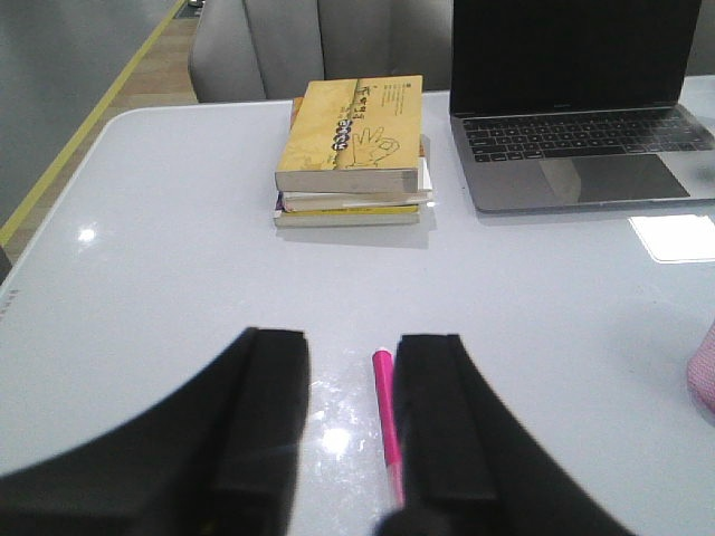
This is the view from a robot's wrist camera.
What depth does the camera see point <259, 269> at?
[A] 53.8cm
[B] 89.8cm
[A] 53.8cm
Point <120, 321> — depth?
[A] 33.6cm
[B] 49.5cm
[B] 49.5cm
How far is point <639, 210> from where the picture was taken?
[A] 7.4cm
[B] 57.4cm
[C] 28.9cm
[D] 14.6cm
[B] 57.4cm
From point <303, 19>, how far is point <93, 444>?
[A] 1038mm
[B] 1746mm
[A] 1038mm
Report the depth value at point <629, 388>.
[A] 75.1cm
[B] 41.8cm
[B] 41.8cm
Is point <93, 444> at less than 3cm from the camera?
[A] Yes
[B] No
[B] No
